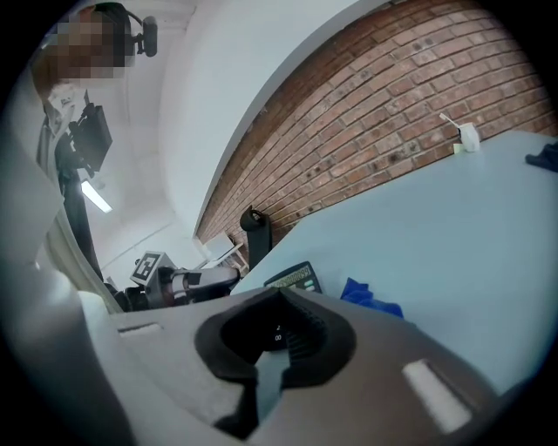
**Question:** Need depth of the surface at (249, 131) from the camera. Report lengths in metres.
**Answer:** 0.754 m

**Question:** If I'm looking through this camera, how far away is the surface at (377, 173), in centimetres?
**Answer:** 48.5 cm

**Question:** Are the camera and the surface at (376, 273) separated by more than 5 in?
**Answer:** Yes

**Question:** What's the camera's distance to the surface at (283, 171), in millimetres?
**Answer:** 769 mm

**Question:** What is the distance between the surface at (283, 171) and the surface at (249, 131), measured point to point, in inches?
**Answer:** 14.1 in

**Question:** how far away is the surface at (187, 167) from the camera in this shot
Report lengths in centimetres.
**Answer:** 123.3 cm

